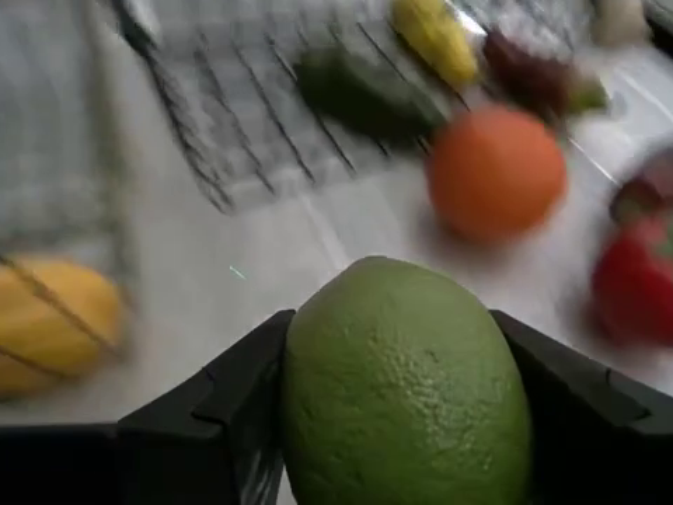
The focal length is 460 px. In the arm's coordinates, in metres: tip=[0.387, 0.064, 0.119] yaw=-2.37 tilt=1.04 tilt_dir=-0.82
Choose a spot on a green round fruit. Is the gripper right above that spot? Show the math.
Green round fruit: pixel (405, 408)
Where the gripper would land: (391, 332)
Error right in the picture ≈ -0.002 m
Error up in the picture ≈ -0.027 m
Picture right, in the arm's axes = (cos(yaw), sin(yaw)) = (cos(-2.37), sin(-2.37)) = (-0.717, -0.697)
Picture up, in the arm's axes = (-sin(yaw), cos(yaw)) = (0.697, -0.717)
Move = error right × picture right + error up × picture up = -0.002 × (-0.717, -0.697) + (-0.027) × (0.697, -0.717) = (-0.017, 0.021) m
Target = tip + move = (0.387, 0.064) + (-0.017, 0.021) = (0.370, 0.085) m
Distance to move = √((-0.017)² + 0.021²) = 0.027 m
Lined up (within 0.02 m)? 0.027 ≥ 0.02, so no
